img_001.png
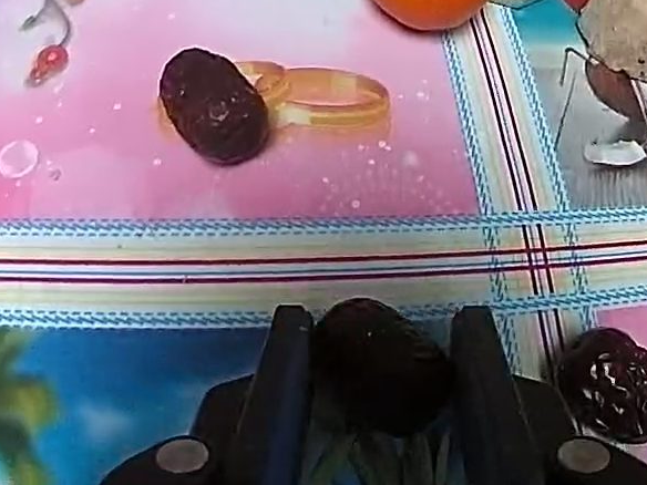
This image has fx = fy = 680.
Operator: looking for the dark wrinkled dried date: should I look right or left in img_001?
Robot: left
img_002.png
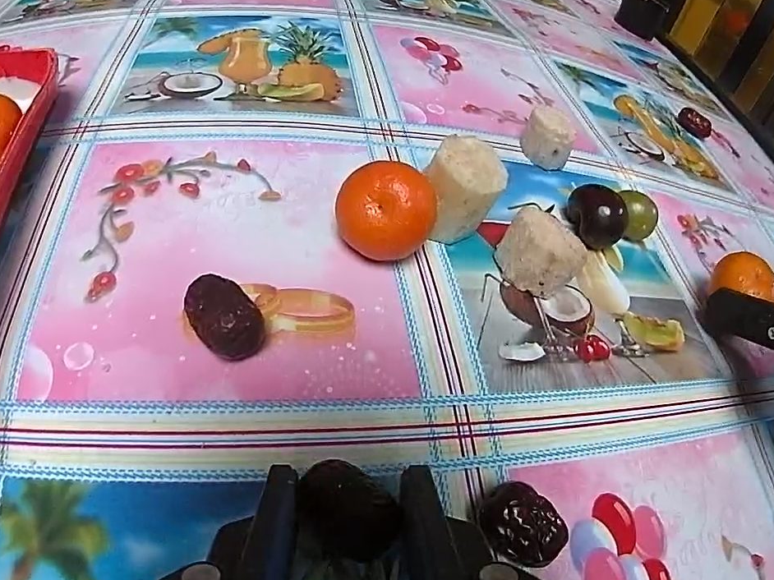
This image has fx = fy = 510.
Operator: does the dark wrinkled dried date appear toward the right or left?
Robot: left
